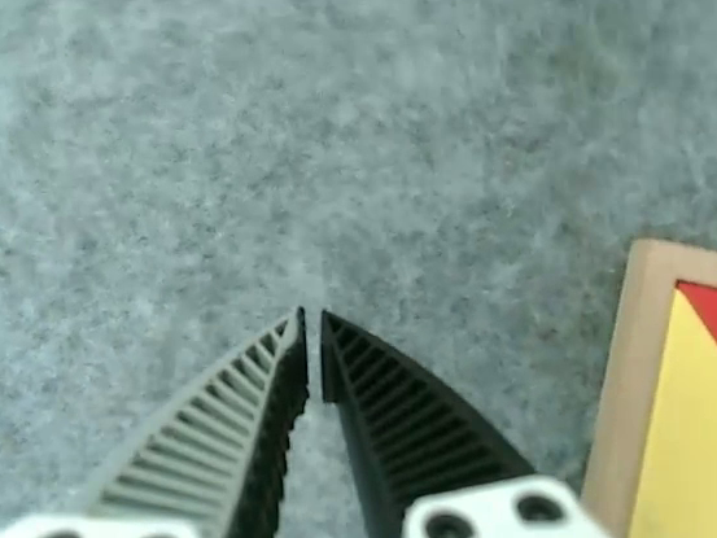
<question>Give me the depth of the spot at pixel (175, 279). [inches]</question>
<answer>6.4 in.</answer>
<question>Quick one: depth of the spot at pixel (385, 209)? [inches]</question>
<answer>6.5 in.</answer>
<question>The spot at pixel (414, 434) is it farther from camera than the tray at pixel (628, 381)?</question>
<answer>No.</answer>
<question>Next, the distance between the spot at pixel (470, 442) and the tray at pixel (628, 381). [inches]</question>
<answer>3.5 in.</answer>
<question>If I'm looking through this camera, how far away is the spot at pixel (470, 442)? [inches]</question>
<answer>3.5 in.</answer>
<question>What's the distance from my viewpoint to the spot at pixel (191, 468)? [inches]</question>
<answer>3.4 in.</answer>
